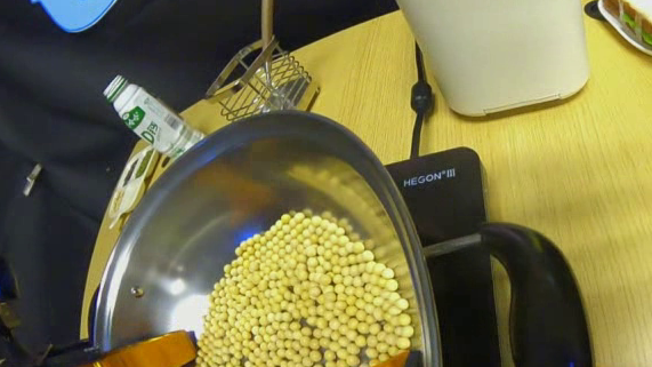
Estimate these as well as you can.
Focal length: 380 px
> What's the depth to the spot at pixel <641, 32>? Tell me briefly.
The z-distance from the camera to the spot at pixel <641, 32> is 0.193 m.
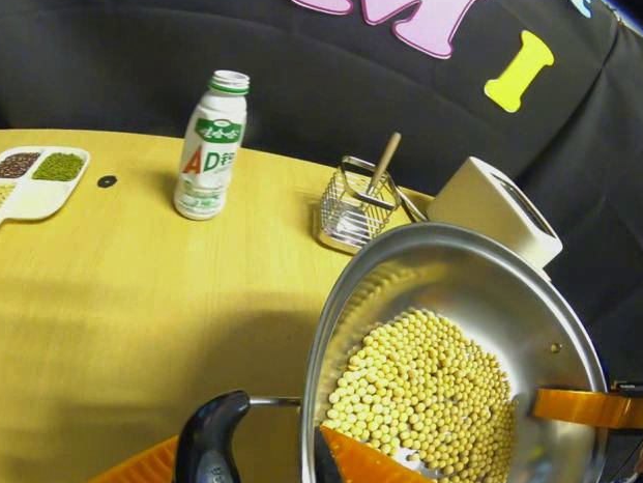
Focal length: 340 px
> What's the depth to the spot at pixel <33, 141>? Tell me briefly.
The z-distance from the camera to the spot at pixel <33, 141> is 0.377 m.
